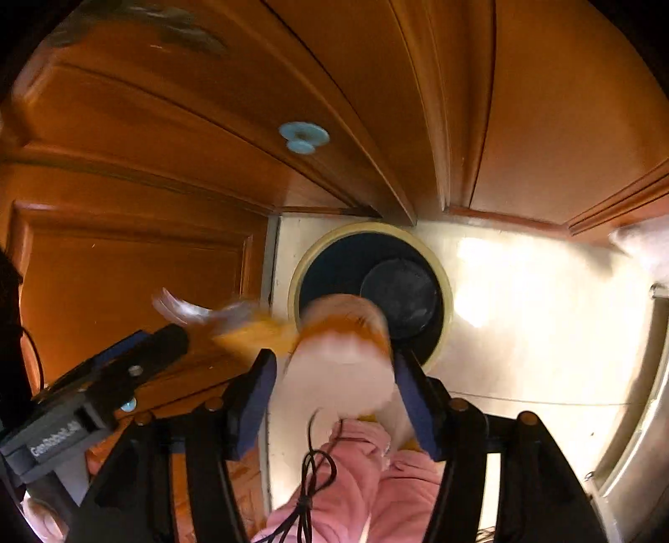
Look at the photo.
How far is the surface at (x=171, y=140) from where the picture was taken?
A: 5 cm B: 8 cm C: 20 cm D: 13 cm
C
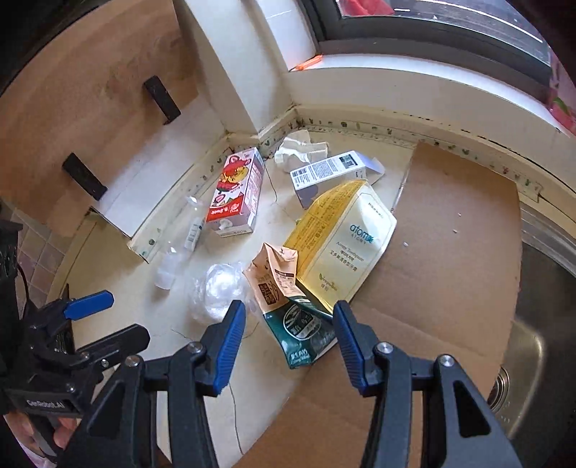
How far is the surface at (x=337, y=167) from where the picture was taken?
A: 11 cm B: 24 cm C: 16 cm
B
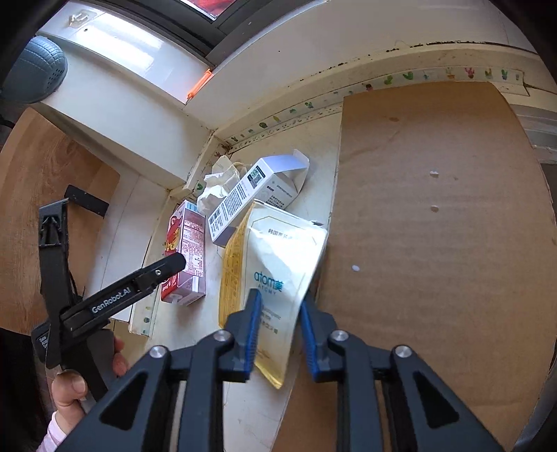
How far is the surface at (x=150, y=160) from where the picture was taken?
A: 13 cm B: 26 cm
B
